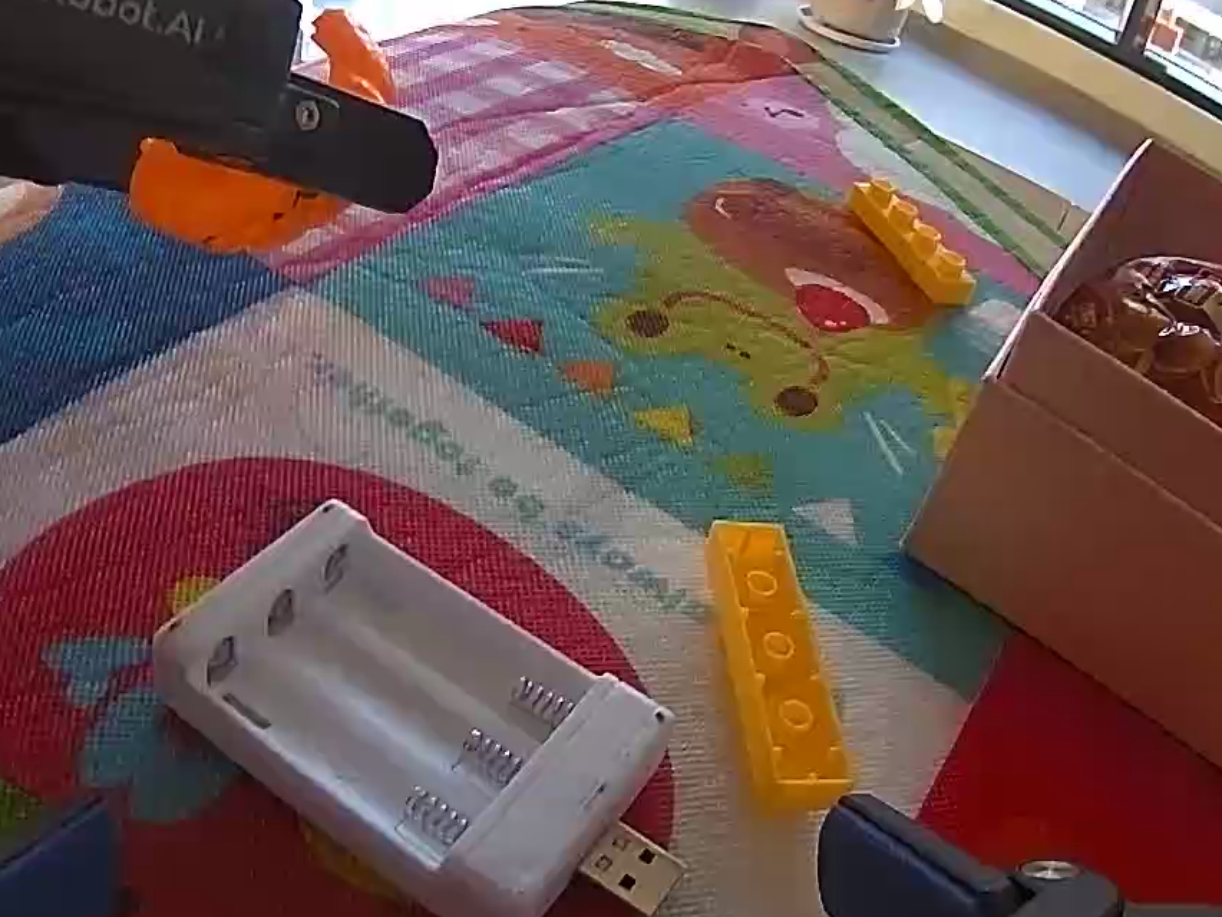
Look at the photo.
Question: Which half of a mirrored copy of this photo contains the white battery charger, right or left?
(a) right
(b) left
Answer: a

Question: To push the yellow brick @ (x=778, y=662) toward the white battery charger, should I put my hand on the left or right side of the yellow brick @ (x=778, y=662), as seen from the camera?
(a) left
(b) right
Answer: b

